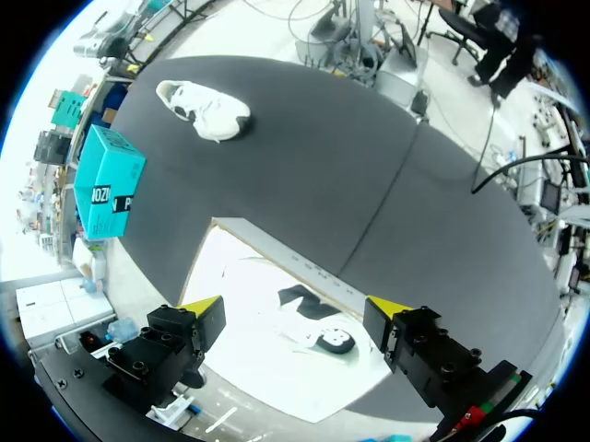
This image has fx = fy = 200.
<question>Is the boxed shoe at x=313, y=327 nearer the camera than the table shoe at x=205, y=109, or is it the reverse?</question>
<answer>Pretty sure it's the boxed shoe.</answer>
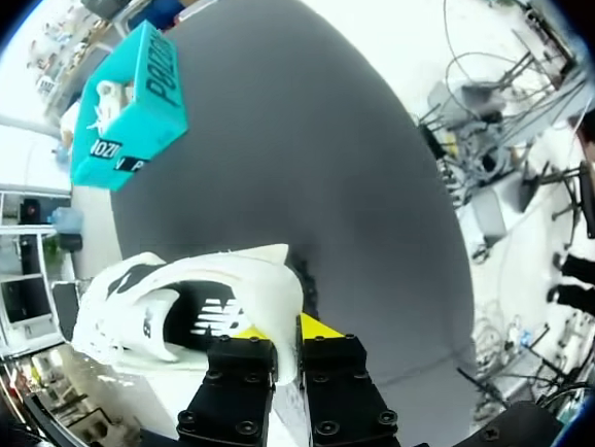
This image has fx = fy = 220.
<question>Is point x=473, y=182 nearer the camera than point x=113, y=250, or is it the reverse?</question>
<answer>Pretty sure it's point x=113, y=250.</answer>
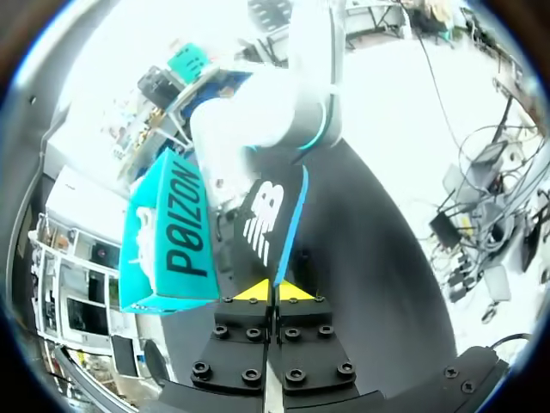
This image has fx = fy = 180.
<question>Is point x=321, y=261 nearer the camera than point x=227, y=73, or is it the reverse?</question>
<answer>Pretty sure it's point x=321, y=261.</answer>
